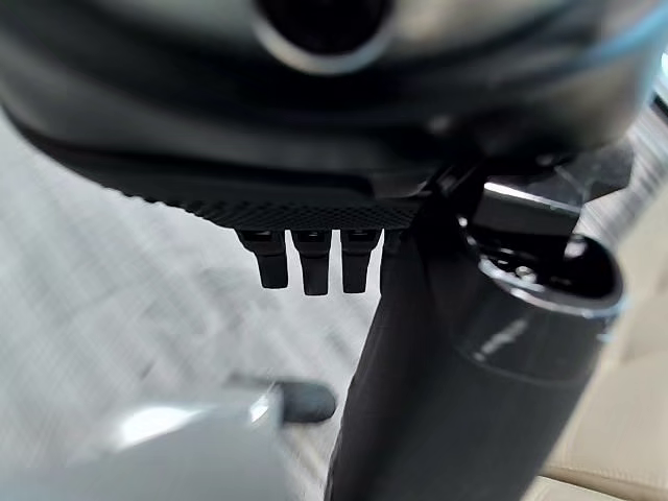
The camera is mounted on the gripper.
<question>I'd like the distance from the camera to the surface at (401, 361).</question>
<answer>roughly 7.0 centimetres</answer>
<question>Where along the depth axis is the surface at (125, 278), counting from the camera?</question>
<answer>roughly 53.4 centimetres</answer>
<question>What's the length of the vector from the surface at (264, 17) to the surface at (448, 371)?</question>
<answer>roughly 6.5 centimetres</answer>
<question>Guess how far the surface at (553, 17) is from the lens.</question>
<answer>roughly 4.0 centimetres</answer>
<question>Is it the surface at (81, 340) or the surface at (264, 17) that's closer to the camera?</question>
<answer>the surface at (264, 17)</answer>
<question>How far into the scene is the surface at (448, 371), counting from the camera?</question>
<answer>roughly 6.2 centimetres</answer>
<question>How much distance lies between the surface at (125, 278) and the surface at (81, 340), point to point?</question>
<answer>roughly 11.3 centimetres</answer>
